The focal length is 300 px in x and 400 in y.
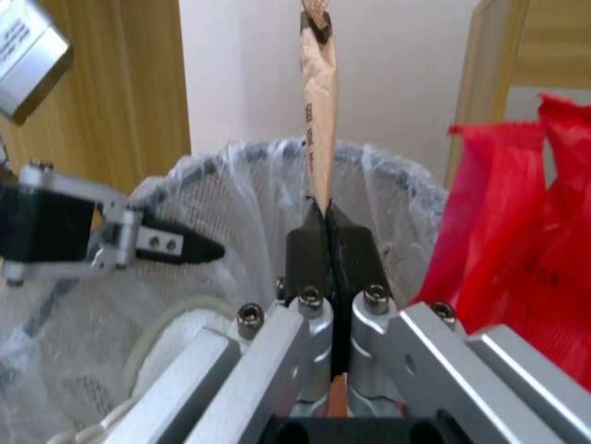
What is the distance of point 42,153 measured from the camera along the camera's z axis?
473mm

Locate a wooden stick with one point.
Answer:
[318,111]

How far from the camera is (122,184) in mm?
586

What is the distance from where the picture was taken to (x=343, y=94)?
82.0 cm
